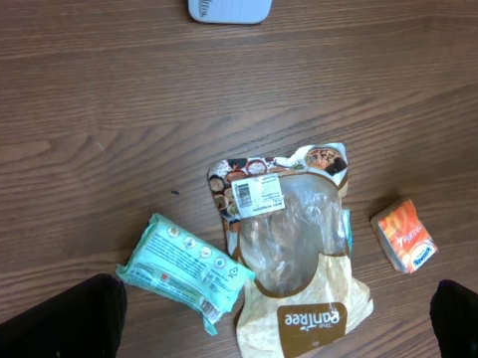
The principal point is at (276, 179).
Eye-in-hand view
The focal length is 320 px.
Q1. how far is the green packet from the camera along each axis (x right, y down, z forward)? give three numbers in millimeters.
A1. (-97, 88, 322)

